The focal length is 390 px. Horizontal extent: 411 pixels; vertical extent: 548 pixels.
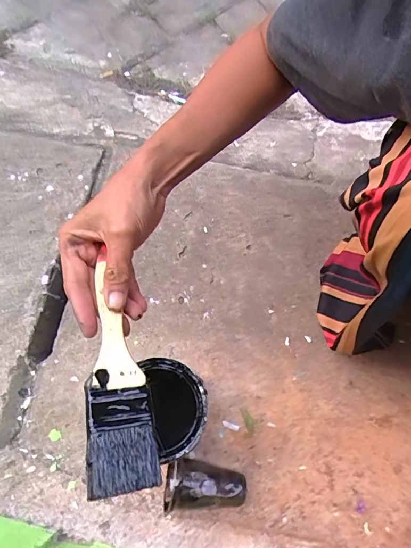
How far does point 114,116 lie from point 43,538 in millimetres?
618

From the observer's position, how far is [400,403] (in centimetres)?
52.2

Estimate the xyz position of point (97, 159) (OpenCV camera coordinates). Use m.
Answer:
(-0.170, -0.180, 0.618)

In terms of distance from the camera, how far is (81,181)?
23.64 inches

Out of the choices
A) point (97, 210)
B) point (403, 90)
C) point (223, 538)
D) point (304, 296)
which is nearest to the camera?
point (403, 90)

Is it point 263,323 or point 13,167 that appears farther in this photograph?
point 13,167

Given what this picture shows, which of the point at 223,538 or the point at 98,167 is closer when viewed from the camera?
the point at 223,538

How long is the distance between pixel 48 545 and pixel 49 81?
0.711 metres

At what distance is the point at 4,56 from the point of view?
2.499 feet

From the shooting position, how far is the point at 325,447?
509 mm

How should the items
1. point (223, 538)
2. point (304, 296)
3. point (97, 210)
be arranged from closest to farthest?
point (97, 210) → point (223, 538) → point (304, 296)

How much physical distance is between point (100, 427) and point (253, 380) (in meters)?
0.300

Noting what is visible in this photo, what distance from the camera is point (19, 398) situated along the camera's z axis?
0.528m

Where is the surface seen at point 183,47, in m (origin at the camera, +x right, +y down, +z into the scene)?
(-0.044, -0.456, 0.793)

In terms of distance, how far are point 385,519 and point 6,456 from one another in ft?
1.575

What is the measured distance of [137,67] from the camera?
783 mm

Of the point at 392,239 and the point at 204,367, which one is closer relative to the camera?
the point at 392,239

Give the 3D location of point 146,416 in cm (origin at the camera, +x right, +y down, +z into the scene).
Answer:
(-4.2, 10.0, 27.8)

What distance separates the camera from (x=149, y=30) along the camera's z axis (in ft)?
2.624

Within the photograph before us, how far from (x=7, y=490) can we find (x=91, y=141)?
1.675 ft

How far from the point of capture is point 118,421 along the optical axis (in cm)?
27.1

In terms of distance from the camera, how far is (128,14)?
83.3cm

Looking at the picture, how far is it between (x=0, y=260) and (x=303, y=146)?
1.667ft
